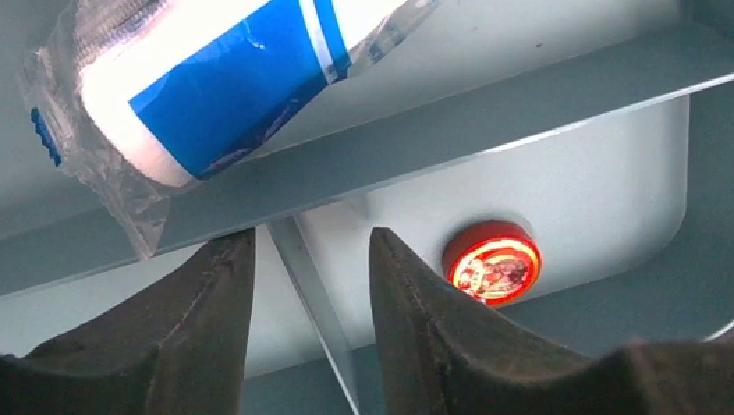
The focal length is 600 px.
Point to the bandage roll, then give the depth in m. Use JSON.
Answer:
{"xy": [295, 9], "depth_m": 0.093}

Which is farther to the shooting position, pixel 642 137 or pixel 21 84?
pixel 642 137

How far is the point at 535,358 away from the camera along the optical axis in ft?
0.239

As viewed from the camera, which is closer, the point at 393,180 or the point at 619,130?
the point at 393,180

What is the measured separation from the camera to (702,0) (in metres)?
0.129

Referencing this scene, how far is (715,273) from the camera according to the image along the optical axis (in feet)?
0.540

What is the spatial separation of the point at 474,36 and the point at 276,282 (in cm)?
8.2

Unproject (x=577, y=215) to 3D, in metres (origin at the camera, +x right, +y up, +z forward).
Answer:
(0.056, -0.002, 0.166)

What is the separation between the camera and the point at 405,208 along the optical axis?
15.7 centimetres

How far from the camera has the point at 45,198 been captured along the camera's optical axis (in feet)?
0.456

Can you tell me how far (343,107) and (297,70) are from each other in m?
0.037

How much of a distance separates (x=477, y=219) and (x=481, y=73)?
0.042 m

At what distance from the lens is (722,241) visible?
0.525ft

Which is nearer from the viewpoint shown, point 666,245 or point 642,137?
point 642,137

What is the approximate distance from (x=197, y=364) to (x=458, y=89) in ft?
0.286

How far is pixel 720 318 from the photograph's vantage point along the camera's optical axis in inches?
6.33

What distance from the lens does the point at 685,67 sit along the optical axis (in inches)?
4.91

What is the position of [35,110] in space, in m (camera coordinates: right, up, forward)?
(-0.068, 0.020, 0.117)
